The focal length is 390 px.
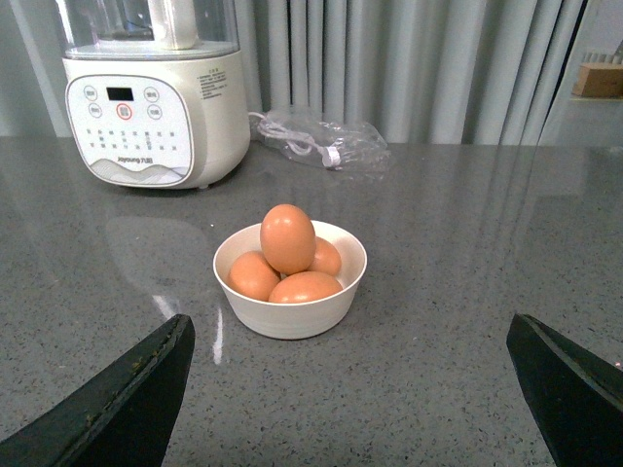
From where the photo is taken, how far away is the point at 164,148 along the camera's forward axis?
45.8 cm

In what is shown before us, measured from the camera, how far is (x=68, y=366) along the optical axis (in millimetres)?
266

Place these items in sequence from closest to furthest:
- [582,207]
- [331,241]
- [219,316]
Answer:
[219,316] → [331,241] → [582,207]

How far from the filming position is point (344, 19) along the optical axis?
61.5 centimetres

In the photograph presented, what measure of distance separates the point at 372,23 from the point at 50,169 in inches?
22.04

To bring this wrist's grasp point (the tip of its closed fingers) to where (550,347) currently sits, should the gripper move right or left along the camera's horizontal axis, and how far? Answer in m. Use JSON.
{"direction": "right", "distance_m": 0.044}

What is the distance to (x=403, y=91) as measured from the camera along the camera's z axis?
2.232 ft

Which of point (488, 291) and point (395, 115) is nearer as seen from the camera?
point (488, 291)

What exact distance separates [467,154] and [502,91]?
12.3cm

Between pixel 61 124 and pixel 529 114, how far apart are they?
0.880 metres

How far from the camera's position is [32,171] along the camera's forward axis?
588 millimetres

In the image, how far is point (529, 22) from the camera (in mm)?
600

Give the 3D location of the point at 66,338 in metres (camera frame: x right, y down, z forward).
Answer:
(-0.185, 0.075, 0.289)

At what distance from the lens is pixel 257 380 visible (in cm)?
25.8

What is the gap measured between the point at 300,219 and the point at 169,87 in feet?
0.823

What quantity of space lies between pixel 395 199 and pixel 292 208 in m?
0.252

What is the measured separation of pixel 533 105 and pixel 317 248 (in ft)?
1.889

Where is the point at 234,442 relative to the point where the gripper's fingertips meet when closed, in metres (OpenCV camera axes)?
(-0.053, 0.095, 0.121)

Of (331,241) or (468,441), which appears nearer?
(468,441)

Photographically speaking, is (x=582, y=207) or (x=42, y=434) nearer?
(x=42, y=434)

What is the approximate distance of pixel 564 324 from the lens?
0.306 m

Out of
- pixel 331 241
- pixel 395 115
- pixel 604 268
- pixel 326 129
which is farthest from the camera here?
pixel 395 115

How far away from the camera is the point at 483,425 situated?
231mm

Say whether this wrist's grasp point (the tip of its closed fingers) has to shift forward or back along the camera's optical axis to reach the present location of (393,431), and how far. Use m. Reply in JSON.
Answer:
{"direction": "forward", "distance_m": 0.127}

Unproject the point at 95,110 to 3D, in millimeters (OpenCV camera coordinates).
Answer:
(-251, -148, 445)

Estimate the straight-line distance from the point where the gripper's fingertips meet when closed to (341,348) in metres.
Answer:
0.192

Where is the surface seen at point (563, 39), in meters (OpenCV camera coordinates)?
(0.397, -0.316, 0.608)
